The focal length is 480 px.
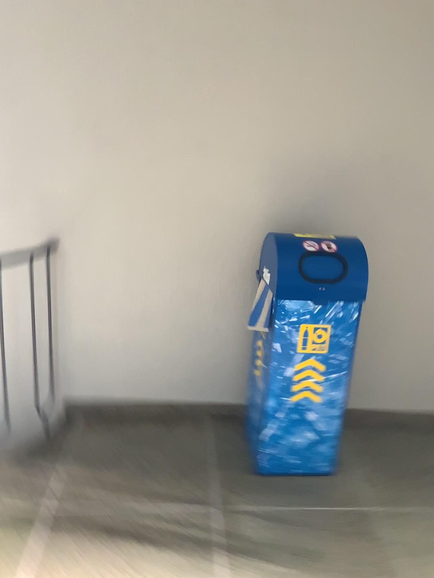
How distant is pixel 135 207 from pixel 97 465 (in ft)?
3.97

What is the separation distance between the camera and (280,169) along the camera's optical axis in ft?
7.57

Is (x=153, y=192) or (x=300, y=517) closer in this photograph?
(x=300, y=517)

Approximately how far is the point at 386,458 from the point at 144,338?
134 cm

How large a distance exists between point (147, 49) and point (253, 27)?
1.56ft

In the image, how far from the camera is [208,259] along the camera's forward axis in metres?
2.41

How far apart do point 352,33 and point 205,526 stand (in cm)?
218

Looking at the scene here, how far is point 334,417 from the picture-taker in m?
2.13

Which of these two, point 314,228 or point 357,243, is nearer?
point 357,243

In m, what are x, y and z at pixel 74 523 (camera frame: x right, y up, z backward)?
(-0.56, -0.92, -1.88)

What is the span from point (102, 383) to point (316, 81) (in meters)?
1.83

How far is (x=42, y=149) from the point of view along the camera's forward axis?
2207 millimetres

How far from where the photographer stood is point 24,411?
8.41ft

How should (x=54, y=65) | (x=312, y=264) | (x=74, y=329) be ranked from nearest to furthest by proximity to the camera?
(x=312, y=264) → (x=54, y=65) → (x=74, y=329)

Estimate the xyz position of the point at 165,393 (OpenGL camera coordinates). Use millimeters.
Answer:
(-285, -569, -2605)

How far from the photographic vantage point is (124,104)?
2.17 metres

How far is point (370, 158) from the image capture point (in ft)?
7.60

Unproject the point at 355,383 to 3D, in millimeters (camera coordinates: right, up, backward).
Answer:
(752, -531, -2656)

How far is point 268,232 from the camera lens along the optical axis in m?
2.35

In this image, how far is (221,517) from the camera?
1936 mm

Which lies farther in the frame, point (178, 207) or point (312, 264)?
point (178, 207)

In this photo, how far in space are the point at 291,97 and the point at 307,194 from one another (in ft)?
1.48

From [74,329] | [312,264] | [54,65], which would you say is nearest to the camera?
[312,264]
